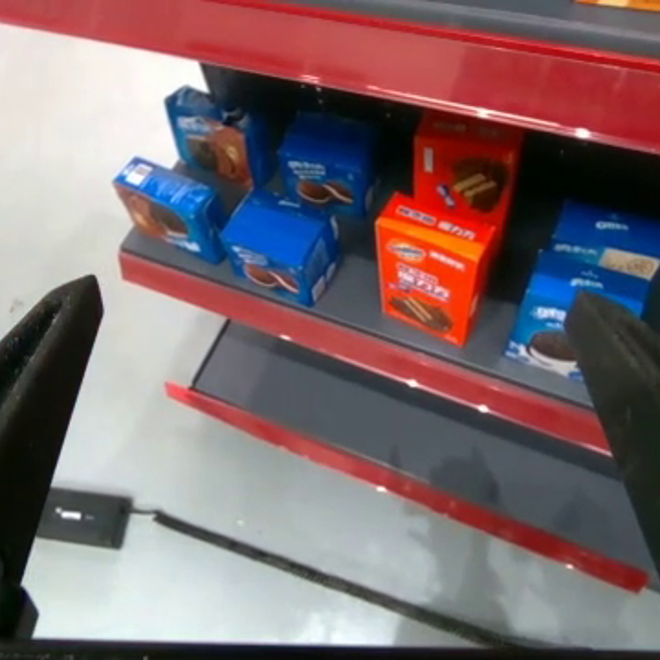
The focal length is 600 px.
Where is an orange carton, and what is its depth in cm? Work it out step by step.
Pixel: (435, 246)
Opposite edges: (378, 252), (482, 287)
Span in pixels = √((482 - 378)² + (287 - 252)²) = 110 px
True span ≈ 10.5 cm
Depth = focal length · true span / span in pixels = 600 · 10.5 / 110 = 57.3 cm
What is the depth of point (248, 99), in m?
0.769
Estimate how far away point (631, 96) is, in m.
0.283
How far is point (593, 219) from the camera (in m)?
0.567
